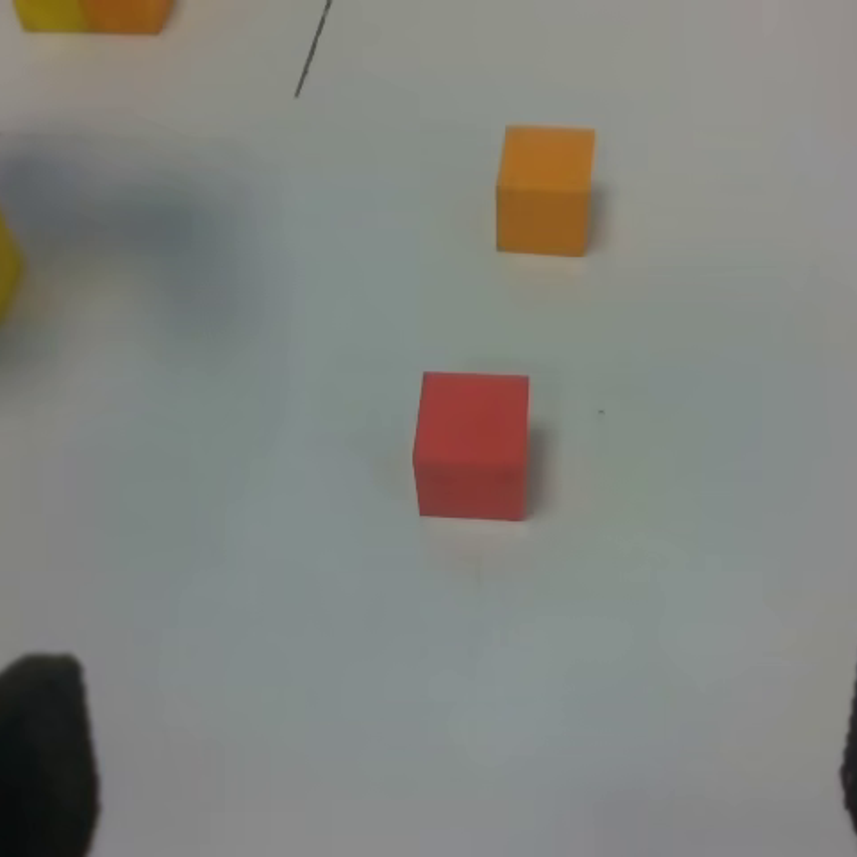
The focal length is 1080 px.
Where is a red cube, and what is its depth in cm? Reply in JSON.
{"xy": [472, 449], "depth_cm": 38.6}
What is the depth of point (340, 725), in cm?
36.4
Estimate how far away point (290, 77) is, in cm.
59.0
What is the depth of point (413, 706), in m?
0.368
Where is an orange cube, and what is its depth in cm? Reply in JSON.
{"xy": [545, 188], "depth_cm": 46.7}
